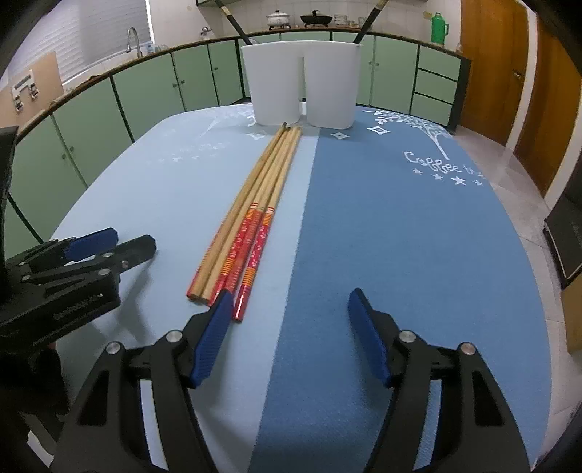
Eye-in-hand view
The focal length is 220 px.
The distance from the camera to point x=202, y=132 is 29.6 centimeters.
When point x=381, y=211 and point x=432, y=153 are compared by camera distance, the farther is point x=432, y=153.
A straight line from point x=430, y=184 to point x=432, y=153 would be 8.0 centimeters long.
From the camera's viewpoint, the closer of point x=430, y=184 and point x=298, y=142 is point x=430, y=184.
